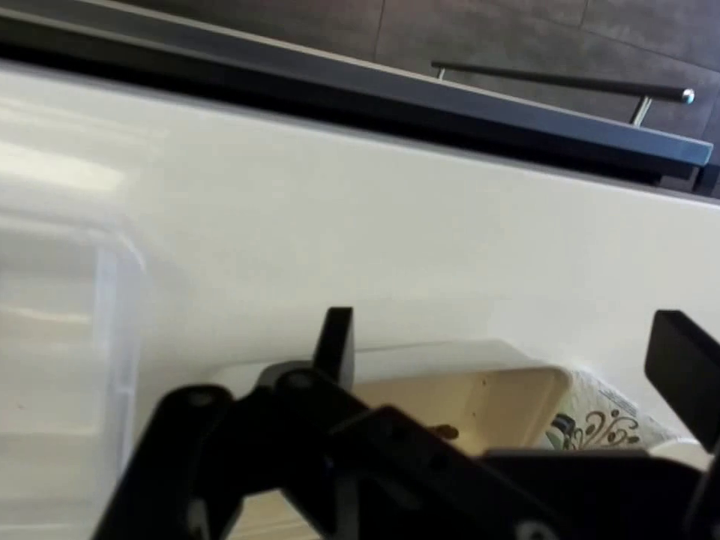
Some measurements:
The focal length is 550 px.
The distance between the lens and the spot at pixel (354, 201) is 13.6 inches.
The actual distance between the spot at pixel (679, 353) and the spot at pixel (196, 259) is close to 10.6 inches.
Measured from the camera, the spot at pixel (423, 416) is 16.6 inches away.
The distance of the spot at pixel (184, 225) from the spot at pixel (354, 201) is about 4.0 inches.
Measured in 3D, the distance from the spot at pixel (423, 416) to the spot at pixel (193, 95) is 11.0 inches.
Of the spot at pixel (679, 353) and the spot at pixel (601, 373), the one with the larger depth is the spot at pixel (601, 373).
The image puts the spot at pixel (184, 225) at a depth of 12.8 inches.
